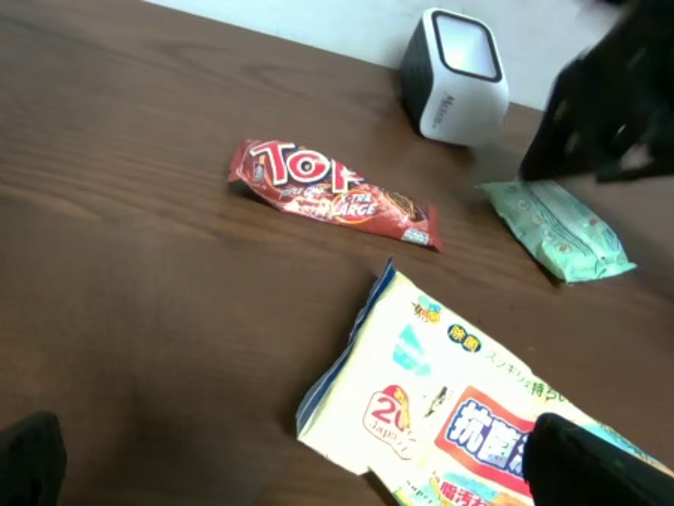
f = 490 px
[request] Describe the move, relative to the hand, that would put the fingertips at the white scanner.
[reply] right by 15.1 cm, up by 3.7 cm, forward by 40.8 cm
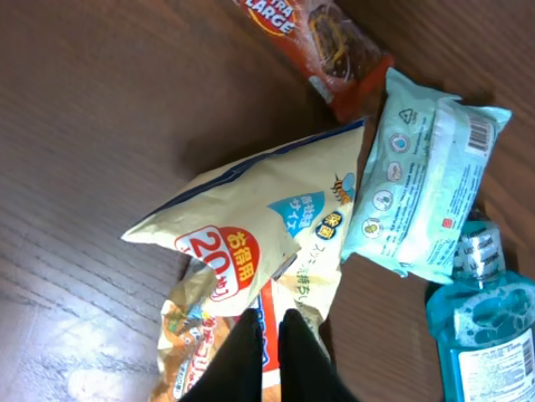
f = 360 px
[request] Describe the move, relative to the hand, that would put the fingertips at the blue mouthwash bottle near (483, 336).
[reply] right by 14.1 cm, down by 11.0 cm, forward by 10.1 cm
